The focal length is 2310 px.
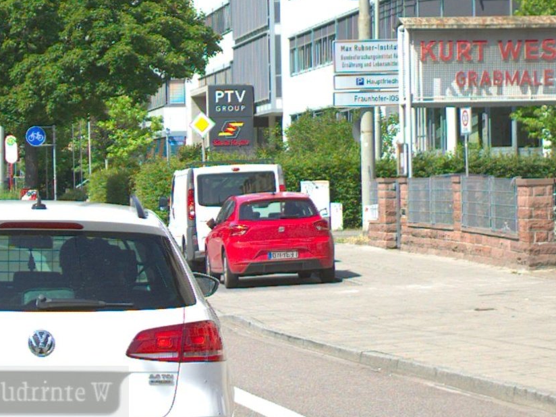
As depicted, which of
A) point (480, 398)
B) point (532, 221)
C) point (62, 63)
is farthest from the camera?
point (62, 63)

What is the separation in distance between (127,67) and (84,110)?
7.18ft

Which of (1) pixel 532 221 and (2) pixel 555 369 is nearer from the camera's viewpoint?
(2) pixel 555 369

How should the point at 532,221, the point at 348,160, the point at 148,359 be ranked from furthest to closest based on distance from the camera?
1. the point at 348,160
2. the point at 532,221
3. the point at 148,359

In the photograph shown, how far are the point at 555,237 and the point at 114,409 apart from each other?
84.4 ft

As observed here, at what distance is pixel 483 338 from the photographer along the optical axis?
848 inches

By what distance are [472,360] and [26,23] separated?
5554 centimetres

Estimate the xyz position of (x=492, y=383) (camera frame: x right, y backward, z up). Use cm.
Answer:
(165, -1799, -135)

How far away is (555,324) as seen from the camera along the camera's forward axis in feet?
73.9

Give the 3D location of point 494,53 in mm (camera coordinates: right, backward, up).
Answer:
(4436, -47917, 3162)

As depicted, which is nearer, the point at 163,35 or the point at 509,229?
the point at 509,229

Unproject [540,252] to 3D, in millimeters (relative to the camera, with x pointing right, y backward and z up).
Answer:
(3866, -34323, -645)

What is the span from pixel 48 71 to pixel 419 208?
1017 inches

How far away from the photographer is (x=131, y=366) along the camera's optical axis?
9077 mm

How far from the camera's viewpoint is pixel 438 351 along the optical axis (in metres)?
20.4

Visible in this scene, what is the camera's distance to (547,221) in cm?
3370

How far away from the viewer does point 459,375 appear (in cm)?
1886

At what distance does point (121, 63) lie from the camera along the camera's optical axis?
238 feet

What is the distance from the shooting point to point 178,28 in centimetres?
7417

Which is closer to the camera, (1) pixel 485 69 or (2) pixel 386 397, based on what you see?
(2) pixel 386 397

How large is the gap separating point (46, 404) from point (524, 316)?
15.5 m

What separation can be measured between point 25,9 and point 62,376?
64.4 m

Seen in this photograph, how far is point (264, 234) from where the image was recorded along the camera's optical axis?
35.4 metres
